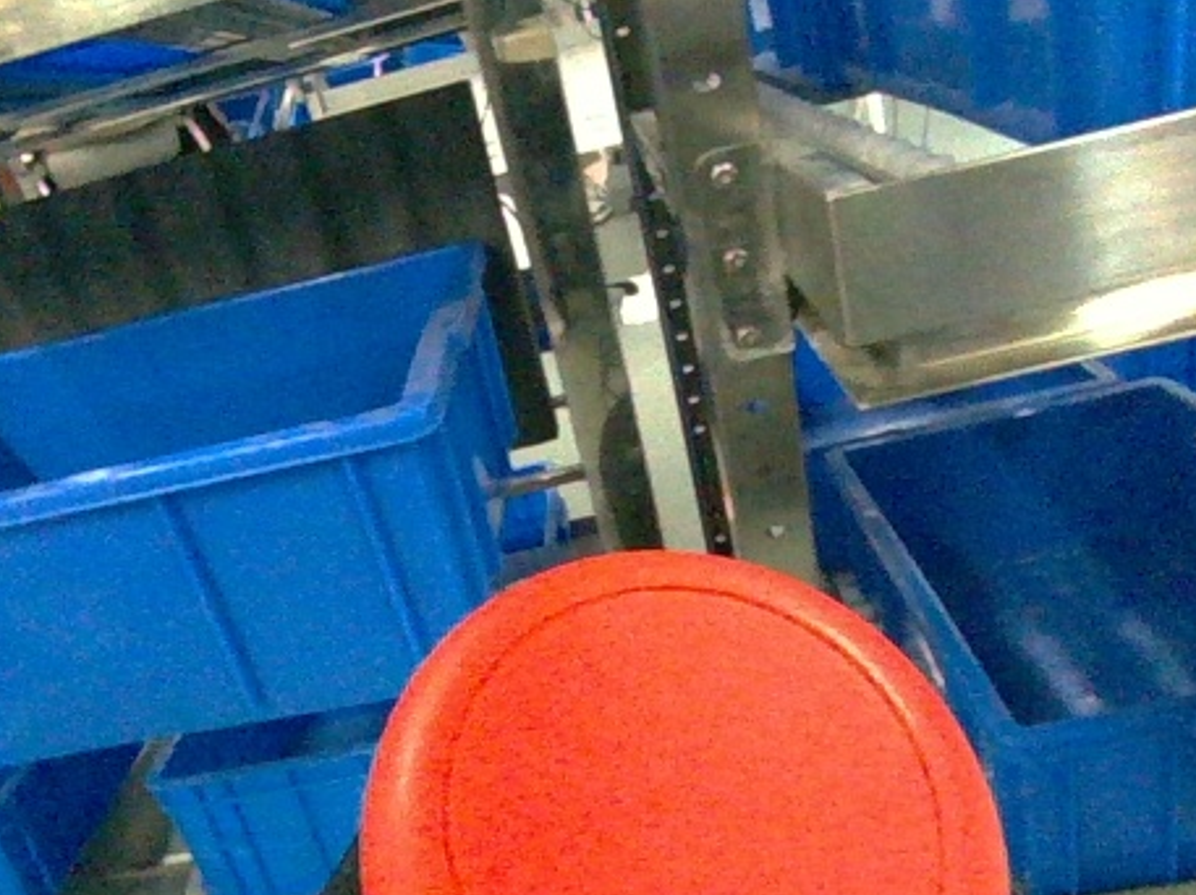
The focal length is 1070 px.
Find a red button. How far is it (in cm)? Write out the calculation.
Pixel: (686, 823)
Edges: (362, 816), (998, 816)
Apparent span = 998 - 362 = 636 px
Real span: about 3.9 cm
Distance from the camera = focal length * real span / apparent span = 1070 * 3.9 / 636 = 6.6 cm
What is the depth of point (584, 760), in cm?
6.6
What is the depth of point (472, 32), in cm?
56.2
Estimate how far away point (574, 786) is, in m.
0.065
